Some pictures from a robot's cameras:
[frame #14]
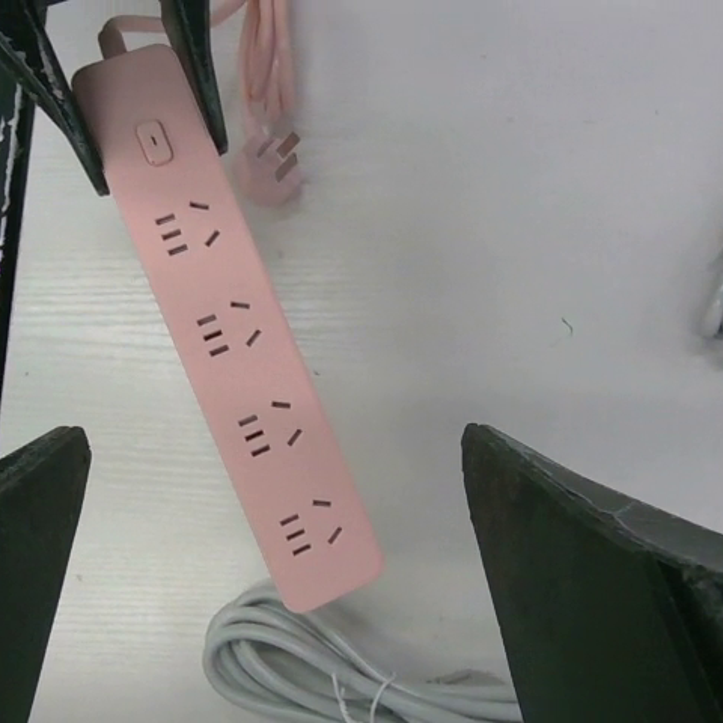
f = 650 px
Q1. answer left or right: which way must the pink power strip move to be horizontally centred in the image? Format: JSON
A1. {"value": "right"}

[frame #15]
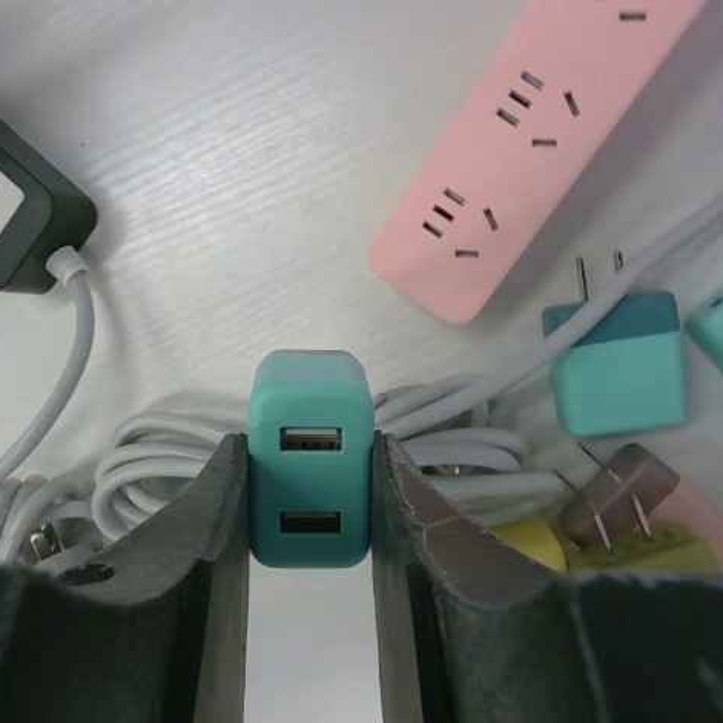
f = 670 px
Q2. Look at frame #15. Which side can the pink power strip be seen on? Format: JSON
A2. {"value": "right"}

